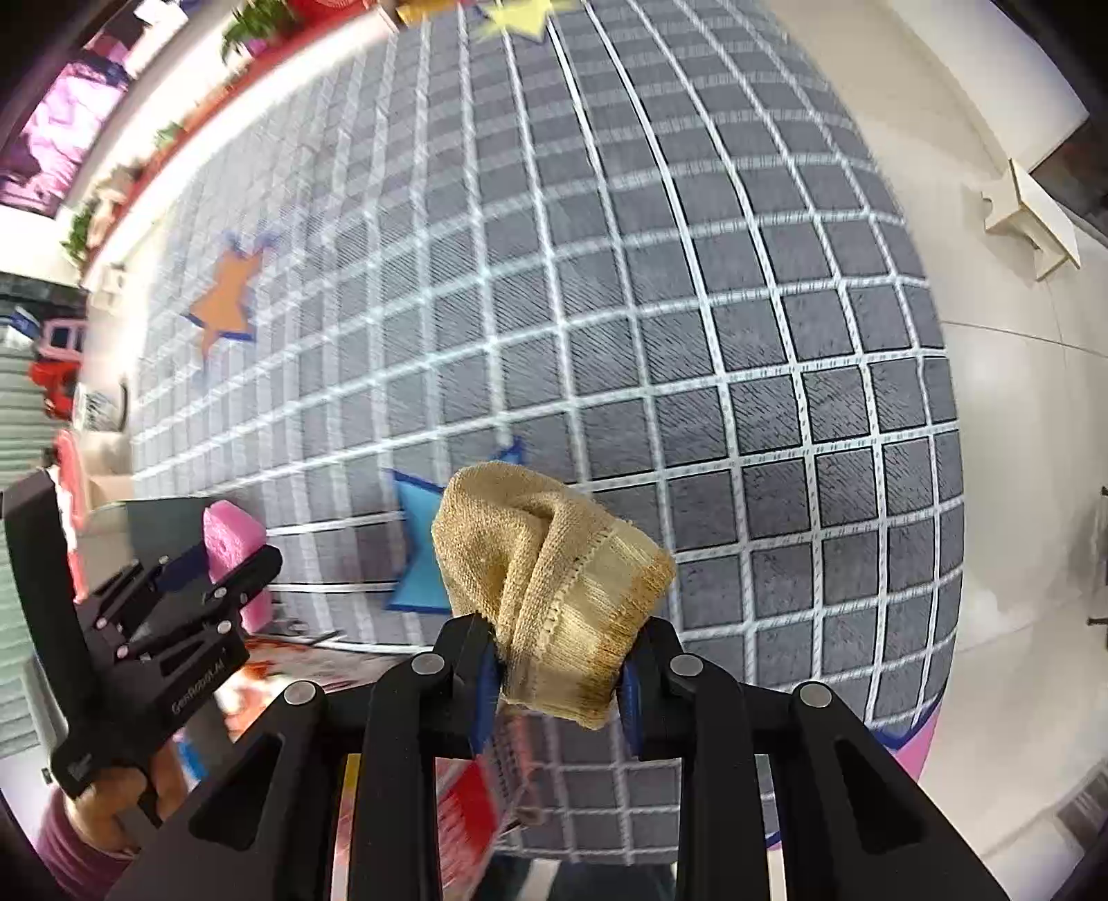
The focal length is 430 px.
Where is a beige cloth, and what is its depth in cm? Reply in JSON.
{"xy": [567, 580], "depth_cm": 9.1}
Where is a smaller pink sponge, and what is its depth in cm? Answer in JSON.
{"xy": [221, 543], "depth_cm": 16.1}
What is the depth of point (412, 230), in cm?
22.7
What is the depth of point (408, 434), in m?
0.228
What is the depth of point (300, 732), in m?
0.054
